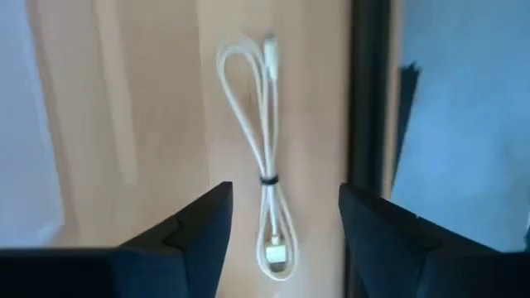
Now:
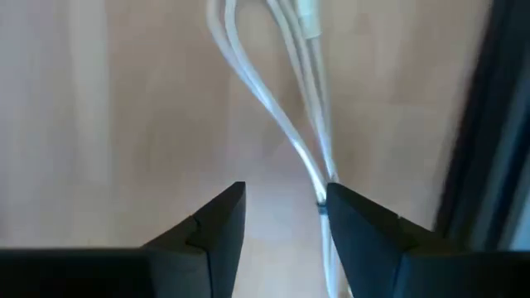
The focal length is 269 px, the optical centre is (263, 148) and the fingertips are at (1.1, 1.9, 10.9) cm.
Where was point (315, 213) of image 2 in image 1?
[257, 184]
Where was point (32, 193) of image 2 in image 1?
[91, 192]
